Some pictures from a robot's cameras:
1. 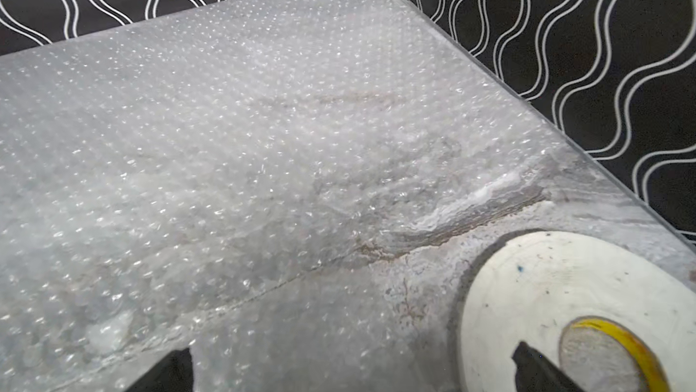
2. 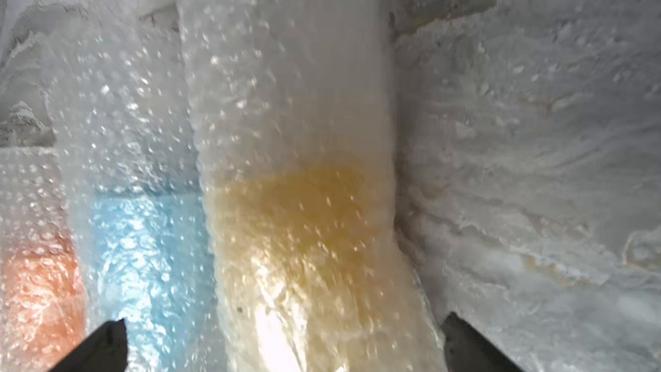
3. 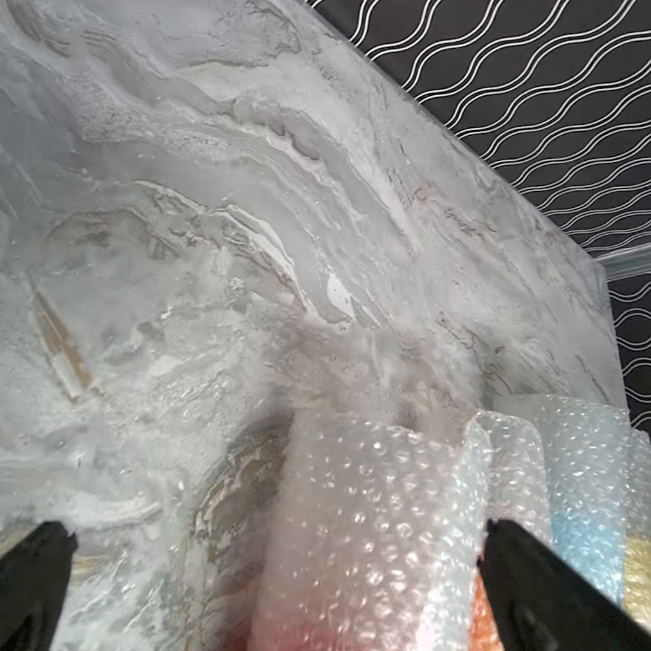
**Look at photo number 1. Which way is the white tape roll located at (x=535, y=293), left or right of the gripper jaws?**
right

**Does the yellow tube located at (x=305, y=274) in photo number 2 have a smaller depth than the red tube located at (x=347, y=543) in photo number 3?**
yes

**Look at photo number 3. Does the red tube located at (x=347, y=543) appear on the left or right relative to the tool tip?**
right

